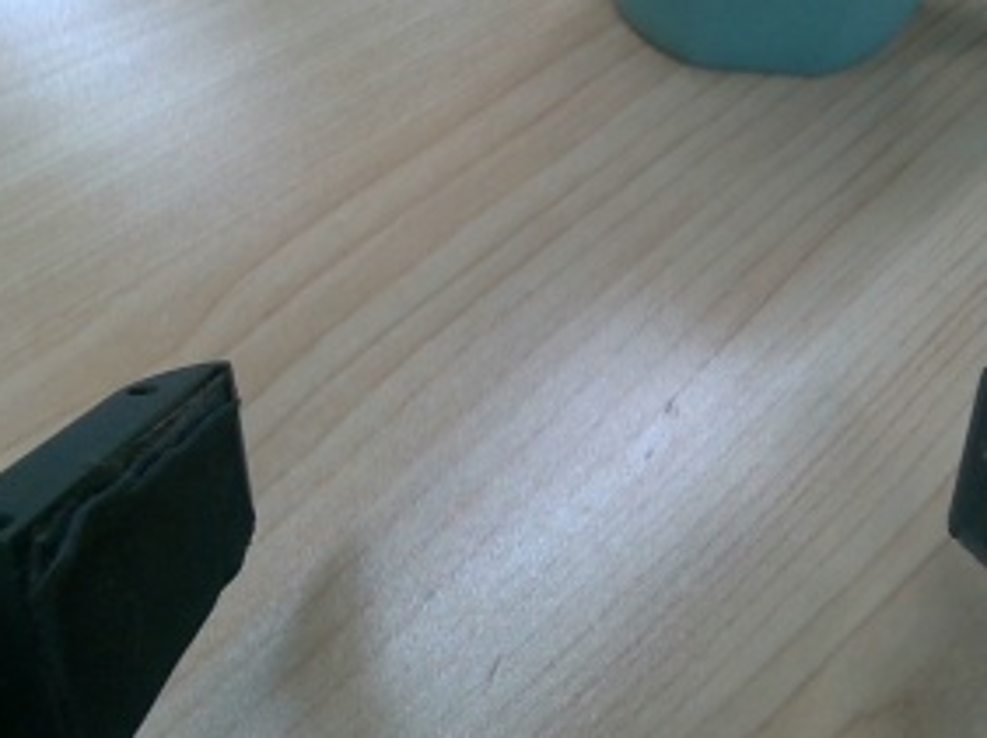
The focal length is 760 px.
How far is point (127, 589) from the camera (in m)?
0.063
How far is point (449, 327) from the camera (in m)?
0.137
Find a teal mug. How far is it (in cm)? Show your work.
Location: (806, 29)
Edges: (638, 31), (901, 31)
Apparent size = 901 - 638 = 263 px
Actual size ≈ 5.7 cm
Distance from the camera = focal length × actual size / apparent size = 760 × 5.7 / 263 = 16.5 cm
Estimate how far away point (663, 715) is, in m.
0.105
